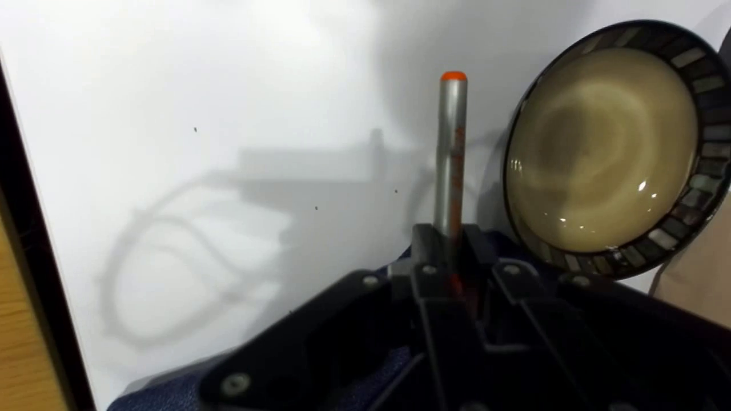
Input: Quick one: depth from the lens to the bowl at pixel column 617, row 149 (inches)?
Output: roughly 14.6 inches
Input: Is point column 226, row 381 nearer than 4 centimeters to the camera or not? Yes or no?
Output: no
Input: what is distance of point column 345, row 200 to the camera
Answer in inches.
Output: roughly 14.4 inches
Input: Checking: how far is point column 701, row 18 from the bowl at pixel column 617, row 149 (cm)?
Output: roughly 13.3 centimeters
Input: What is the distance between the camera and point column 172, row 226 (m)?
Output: roughly 0.351 meters
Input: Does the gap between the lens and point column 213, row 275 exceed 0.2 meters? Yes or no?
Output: yes
